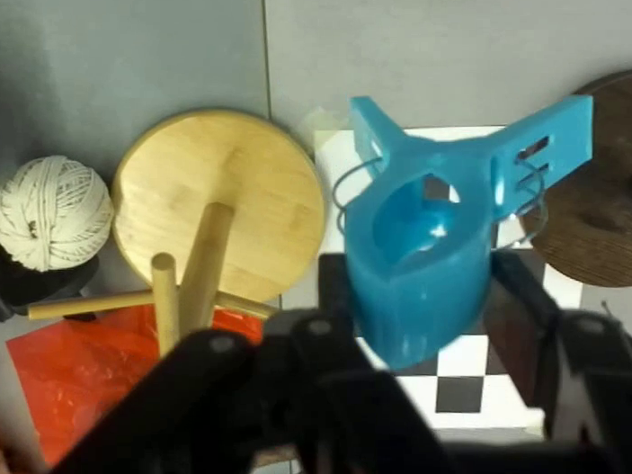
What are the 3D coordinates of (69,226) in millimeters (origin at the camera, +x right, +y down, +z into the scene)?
(-167, -7, 441)

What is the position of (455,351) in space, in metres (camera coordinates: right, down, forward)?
(0.117, 0.096, 0.565)

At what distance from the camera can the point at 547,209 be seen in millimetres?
497

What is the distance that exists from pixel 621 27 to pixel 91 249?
39.7 centimetres

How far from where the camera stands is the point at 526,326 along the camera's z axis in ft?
0.455

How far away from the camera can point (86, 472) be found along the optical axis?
8.9cm

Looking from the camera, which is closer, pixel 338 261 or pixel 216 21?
pixel 338 261

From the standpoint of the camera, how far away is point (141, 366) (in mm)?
509

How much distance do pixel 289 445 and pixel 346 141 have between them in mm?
379

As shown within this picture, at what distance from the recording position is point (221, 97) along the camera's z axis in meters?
0.469

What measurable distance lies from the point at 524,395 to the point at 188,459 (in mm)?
77

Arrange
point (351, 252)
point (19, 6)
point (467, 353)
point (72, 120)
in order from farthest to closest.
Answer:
point (467, 353) → point (72, 120) → point (19, 6) → point (351, 252)

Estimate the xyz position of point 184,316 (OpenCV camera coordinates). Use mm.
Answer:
(-70, 42, 348)

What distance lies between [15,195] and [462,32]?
0.324m

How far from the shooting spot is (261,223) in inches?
19.43

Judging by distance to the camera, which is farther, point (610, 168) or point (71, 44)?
point (610, 168)

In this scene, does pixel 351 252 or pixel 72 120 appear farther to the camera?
pixel 72 120

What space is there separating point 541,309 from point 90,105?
408 mm

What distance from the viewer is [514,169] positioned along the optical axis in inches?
7.13

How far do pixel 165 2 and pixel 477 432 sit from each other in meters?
0.445

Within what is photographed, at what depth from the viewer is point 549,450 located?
99 mm

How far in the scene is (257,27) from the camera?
1.469 feet

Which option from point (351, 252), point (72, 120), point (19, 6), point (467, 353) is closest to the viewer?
point (351, 252)
